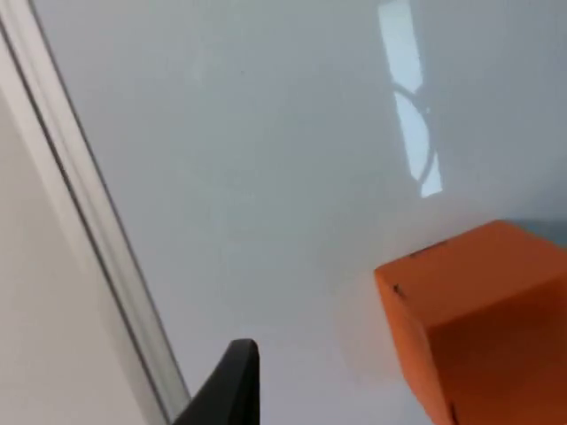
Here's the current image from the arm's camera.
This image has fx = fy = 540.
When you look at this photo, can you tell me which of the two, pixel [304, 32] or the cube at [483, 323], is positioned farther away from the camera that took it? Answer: Probably pixel [304, 32].
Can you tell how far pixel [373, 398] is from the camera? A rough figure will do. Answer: Depth: 22 centimeters.
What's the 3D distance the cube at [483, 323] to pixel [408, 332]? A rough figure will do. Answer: Looks like 3 centimeters.
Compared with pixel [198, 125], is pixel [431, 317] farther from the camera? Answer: No.
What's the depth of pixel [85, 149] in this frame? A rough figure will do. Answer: About 18 centimeters from the camera.
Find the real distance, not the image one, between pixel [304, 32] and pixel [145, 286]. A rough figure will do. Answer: My estimate is 10 centimeters.
